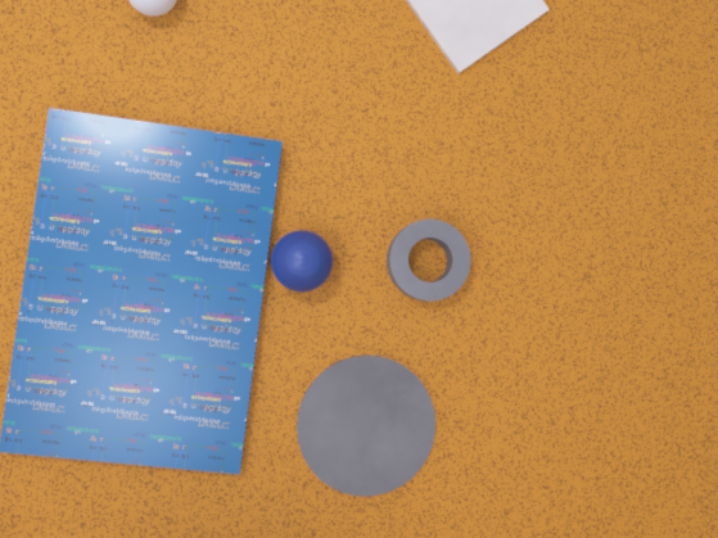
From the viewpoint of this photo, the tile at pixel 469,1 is 55.4 cm away.
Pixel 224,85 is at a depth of 53.9 cm.
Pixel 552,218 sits 56.1 cm from the camera.
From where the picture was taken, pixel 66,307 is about 51.1 cm away.
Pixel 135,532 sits 52.2 cm from the camera.
